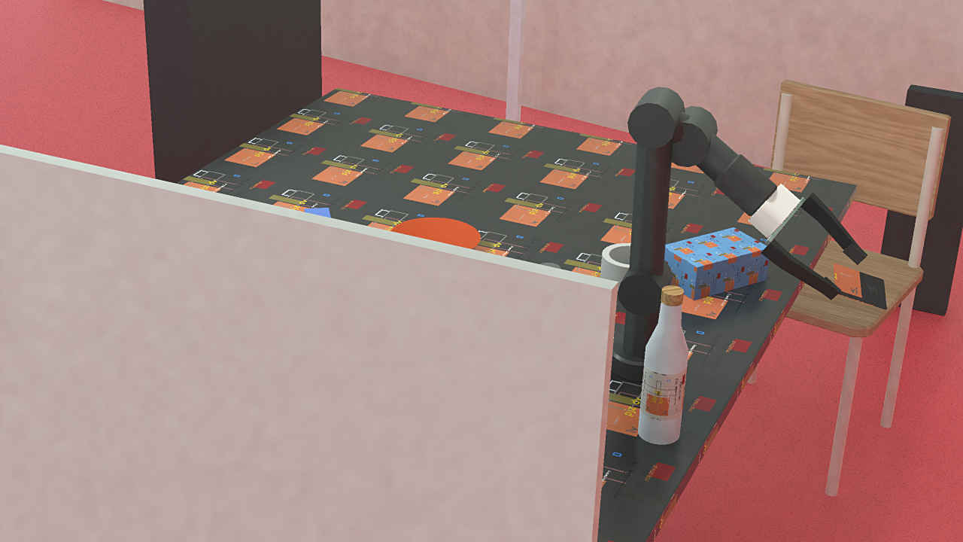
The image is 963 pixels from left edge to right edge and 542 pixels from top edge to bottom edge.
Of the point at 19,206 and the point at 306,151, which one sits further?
the point at 306,151

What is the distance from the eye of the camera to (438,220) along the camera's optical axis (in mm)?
2772

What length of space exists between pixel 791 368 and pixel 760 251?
5.368 feet

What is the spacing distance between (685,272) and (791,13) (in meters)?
2.90

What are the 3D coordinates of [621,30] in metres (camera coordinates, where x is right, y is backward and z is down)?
(0.523, -5.627, -0.896)

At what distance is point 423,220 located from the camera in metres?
2.77

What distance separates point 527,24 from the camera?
584.8 cm

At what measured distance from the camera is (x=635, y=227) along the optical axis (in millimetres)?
2224

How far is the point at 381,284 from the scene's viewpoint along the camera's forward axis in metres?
1.63

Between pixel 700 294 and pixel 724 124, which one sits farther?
pixel 724 124

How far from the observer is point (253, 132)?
409.2 cm

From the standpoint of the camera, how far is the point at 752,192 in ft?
7.09

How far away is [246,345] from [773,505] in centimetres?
211.5

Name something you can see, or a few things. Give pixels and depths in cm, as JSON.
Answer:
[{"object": "card", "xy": [860, 286], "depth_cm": 217.1}, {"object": "bottle", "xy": [664, 373], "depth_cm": 210.1}]

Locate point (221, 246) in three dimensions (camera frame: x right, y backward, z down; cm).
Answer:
(-29.4, -170.5, -2.8)

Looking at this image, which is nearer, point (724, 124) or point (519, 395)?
point (519, 395)

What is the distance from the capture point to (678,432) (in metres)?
2.16

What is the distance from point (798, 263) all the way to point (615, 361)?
1.115 feet
